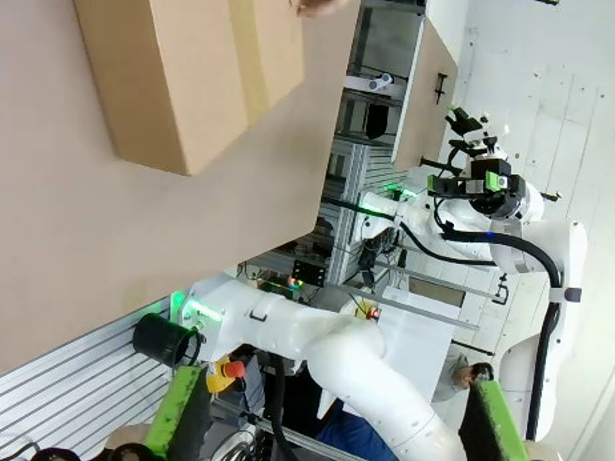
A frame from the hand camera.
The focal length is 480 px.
Operator: what depth is point (128, 181) at
Robot: About 0.527 metres.
Operator: what depth is point (553, 19) at
Robot: About 2.605 metres.
Operator: what depth is point (483, 71) at
Robot: About 2.862 metres.
Operator: what depth is point (549, 243) at
Robot: About 0.765 metres.
Operator: what depth is point (37, 311) at
Robot: About 0.441 metres.
Operator: what depth is point (513, 431) at
Robot: About 0.105 metres.
Operator: From the camera, how far is point (25, 253)?
Robot: 0.412 metres from the camera.
